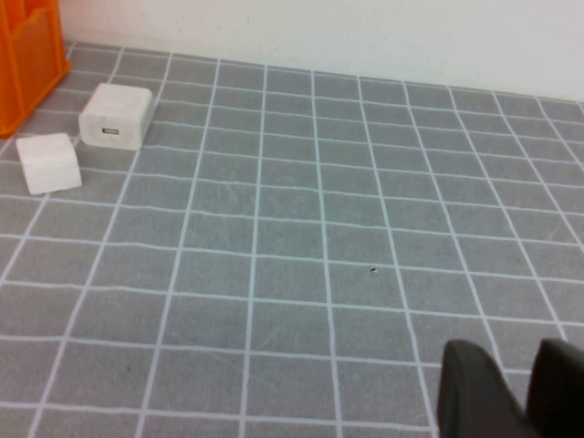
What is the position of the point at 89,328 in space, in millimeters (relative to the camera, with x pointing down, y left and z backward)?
(56, 115, -321)

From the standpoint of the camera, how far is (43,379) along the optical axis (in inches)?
11.57

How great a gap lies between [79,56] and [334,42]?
0.26 metres

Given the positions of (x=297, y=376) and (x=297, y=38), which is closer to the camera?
(x=297, y=376)

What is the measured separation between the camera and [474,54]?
1.961 feet

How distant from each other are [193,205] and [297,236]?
82 millimetres

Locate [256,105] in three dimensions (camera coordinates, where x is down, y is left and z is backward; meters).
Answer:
(-0.122, 0.032, -0.536)

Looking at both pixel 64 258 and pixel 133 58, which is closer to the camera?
pixel 64 258

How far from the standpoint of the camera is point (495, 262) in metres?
0.41

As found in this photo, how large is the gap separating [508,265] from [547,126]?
24.7cm

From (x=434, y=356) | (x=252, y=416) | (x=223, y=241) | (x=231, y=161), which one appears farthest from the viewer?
(x=231, y=161)

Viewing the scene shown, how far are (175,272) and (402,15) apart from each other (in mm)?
373

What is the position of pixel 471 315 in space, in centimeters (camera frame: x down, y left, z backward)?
(5.6, -12.0, -37.0)

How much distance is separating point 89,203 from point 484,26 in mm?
433

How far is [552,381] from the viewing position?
10.8 cm

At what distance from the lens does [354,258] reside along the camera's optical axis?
396mm

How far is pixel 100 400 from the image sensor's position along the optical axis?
29.0cm

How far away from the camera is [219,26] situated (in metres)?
0.57

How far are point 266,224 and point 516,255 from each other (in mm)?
190

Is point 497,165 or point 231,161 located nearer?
point 231,161

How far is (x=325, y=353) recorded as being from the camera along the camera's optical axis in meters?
0.33

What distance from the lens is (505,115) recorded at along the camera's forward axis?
1.939ft

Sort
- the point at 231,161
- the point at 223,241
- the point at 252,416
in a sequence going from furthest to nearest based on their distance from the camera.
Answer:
the point at 231,161
the point at 223,241
the point at 252,416
